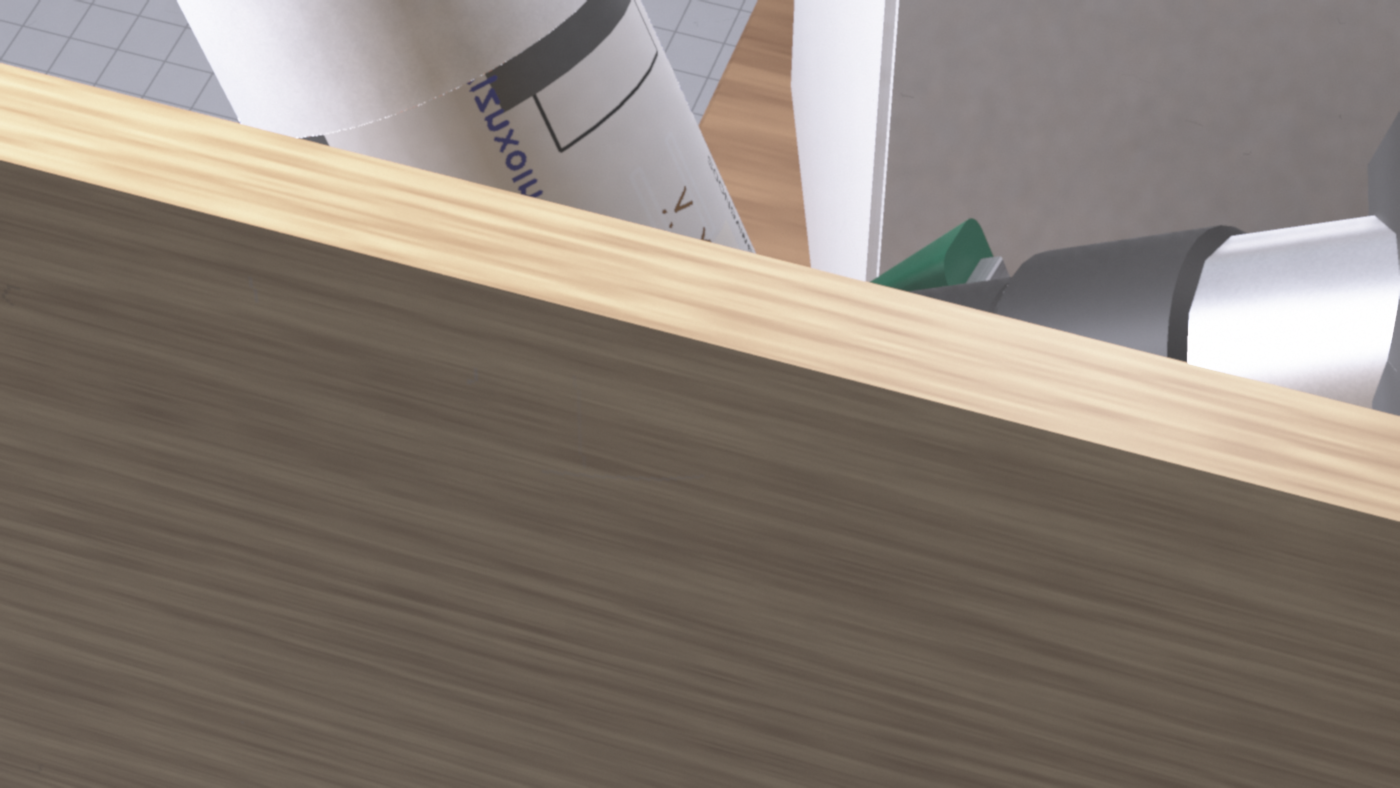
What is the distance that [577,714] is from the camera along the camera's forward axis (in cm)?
62.6

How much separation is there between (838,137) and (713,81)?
133.8 centimetres

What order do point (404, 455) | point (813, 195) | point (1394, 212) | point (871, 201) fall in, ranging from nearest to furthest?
1. point (404, 455)
2. point (1394, 212)
3. point (871, 201)
4. point (813, 195)

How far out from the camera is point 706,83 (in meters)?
2.414

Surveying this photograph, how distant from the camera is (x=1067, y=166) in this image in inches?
38.61

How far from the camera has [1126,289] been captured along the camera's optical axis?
69.9cm

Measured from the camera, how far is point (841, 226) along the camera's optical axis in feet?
3.564

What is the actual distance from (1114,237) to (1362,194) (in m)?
0.071

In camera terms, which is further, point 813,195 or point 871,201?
point 813,195

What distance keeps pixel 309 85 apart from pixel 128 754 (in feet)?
0.454

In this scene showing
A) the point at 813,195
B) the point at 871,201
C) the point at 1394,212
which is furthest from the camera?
the point at 813,195

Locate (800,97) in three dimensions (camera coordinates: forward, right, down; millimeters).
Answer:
(1225, 35, -103)

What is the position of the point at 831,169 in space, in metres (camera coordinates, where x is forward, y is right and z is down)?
(1.114, 0.042, -0.071)

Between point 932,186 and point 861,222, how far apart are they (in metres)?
0.043

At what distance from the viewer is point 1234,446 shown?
20.73 inches

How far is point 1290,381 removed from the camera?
67.4 centimetres

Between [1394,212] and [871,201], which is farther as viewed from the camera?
[871,201]

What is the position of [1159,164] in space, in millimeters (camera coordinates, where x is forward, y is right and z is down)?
(982, 128, -64)

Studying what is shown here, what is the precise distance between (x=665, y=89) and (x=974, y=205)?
262mm

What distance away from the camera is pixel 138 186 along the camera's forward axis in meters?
0.559

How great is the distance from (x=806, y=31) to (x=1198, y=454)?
677 mm

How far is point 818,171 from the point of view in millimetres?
1163
